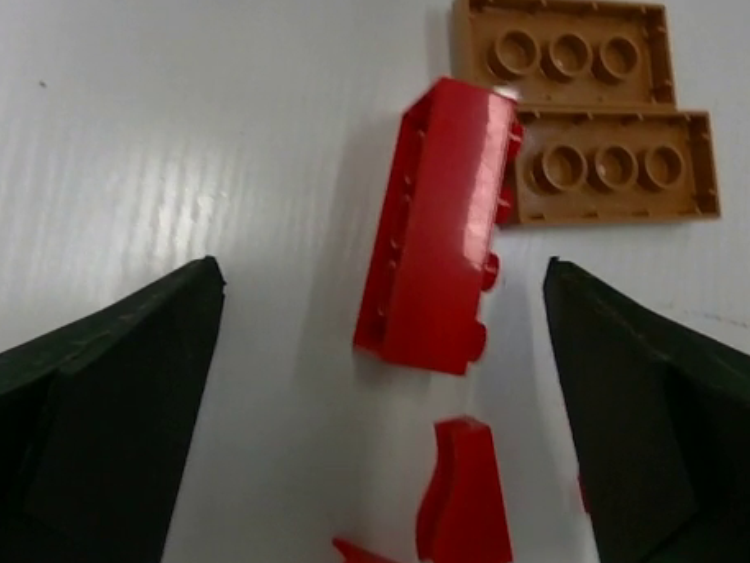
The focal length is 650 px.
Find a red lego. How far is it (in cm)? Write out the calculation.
Position in the image: (432, 266)
Endpoints: (413, 366), (475, 86)
Apparent span = sqrt((475 - 413)^2 + (366 - 86)^2) = 287 px
Actual span ≈ 6.3 cm
Distance from the camera = focal length * actual span / apparent span = 650 * 6.3 / 287 = 14.3 cm
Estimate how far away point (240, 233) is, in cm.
15.5
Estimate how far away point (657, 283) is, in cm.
18.6
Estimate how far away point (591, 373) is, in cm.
11.6
